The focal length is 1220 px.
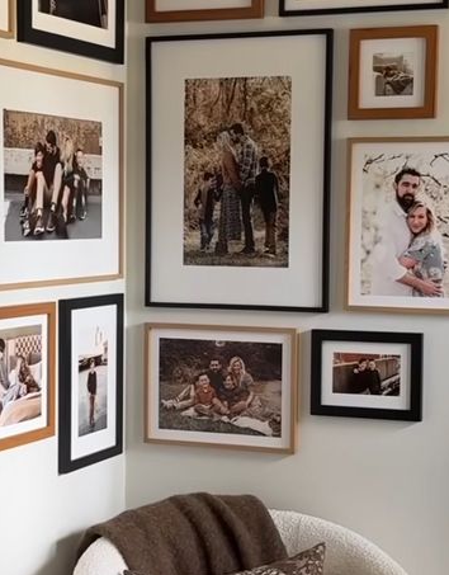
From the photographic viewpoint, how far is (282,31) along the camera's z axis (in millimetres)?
3018

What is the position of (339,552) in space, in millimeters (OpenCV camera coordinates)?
(273, 629, 2864)

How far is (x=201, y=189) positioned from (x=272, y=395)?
0.55 metres

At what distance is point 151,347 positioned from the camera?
3165 mm

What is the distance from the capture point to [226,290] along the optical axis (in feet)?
10.2

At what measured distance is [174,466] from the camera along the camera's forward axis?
3.17 meters

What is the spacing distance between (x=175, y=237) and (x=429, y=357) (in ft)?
2.34

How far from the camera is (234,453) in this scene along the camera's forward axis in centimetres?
313

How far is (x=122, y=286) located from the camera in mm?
3166

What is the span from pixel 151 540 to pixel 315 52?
1233 millimetres

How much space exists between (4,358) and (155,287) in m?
0.64

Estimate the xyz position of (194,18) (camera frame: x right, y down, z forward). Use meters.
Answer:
(-0.07, -0.67, 3.08)

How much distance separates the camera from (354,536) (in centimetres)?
289

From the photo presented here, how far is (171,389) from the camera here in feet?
10.4

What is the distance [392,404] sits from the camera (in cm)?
297

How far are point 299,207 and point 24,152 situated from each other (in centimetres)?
72

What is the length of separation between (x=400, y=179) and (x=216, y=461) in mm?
859

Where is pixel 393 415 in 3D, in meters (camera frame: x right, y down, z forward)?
(0.41, 0.31, 2.96)
